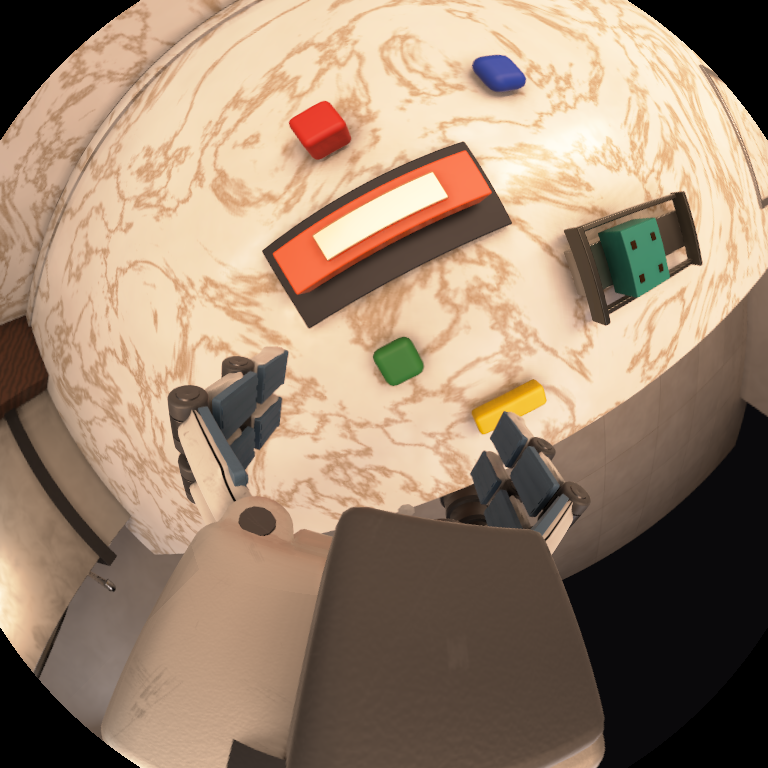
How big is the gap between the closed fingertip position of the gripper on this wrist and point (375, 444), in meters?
0.239

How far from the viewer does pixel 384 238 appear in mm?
220

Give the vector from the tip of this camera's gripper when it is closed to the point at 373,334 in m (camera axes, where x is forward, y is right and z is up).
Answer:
(0.168, -0.015, 0.077)

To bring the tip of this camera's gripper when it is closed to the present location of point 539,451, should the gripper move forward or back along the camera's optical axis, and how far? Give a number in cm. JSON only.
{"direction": "back", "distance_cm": 3.9}

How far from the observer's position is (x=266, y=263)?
28.6 centimetres

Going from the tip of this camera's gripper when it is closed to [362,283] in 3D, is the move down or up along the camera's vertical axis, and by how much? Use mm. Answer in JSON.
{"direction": "up", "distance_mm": 126}

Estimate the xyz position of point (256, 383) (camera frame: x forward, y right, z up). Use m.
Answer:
(0.104, -0.052, 0.000)

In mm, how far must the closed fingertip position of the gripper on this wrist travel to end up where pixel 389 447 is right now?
241

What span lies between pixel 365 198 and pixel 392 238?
0.045m

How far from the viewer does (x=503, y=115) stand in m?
0.195

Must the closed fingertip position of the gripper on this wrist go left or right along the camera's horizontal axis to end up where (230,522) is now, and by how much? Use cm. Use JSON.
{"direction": "left", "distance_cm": 3.3}

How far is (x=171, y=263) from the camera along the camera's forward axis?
11.11 inches

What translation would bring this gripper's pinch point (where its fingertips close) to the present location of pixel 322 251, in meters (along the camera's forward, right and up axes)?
(0.071, -0.057, 0.137)

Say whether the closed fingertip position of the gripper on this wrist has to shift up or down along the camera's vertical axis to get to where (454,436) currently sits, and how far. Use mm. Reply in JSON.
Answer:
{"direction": "down", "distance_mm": 53}

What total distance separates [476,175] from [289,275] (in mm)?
200

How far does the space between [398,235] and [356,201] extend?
50 mm

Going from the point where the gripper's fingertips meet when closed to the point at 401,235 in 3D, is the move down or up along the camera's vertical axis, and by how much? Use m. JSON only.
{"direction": "up", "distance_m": 0.159}

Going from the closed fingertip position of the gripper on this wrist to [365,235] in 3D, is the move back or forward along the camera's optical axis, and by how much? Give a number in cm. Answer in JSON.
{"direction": "forward", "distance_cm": 6.4}

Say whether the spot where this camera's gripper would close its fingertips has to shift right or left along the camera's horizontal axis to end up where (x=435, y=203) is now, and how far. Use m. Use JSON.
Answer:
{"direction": "right", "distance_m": 0.042}

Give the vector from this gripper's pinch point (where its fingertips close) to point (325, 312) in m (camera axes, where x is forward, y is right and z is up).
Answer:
(0.142, -0.067, 0.098)
